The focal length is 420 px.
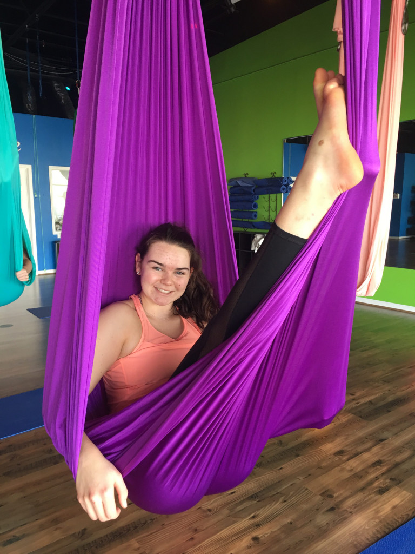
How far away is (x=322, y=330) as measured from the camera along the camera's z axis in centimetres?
117

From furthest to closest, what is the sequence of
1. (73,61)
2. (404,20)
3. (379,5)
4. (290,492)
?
(73,61) > (404,20) > (290,492) > (379,5)

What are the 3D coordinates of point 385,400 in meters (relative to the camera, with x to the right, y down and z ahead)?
(0.94, 0.66, 2.25)

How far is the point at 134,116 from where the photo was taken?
1.32m

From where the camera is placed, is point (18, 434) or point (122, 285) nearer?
point (122, 285)

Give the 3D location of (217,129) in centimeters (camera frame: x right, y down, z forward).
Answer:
(3, -50, 145)

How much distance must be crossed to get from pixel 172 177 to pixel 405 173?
11.0ft

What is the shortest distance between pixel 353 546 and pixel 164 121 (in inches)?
57.2

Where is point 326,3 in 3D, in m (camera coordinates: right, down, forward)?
(1.20, -2.74, 4.26)

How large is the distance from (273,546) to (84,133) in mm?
1258

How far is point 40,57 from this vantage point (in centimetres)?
573

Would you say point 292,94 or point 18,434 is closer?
point 18,434

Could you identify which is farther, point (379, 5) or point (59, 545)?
point (59, 545)

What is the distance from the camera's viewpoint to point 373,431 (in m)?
1.95

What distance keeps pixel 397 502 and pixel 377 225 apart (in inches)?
74.6

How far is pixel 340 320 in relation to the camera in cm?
115

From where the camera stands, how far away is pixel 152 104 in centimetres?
135

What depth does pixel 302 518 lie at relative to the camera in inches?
54.9

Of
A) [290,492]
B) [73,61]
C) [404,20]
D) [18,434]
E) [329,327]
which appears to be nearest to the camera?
[329,327]

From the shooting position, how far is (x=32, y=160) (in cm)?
606

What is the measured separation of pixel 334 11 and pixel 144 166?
3.93 m

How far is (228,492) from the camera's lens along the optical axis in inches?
60.6

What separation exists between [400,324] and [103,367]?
3172 millimetres
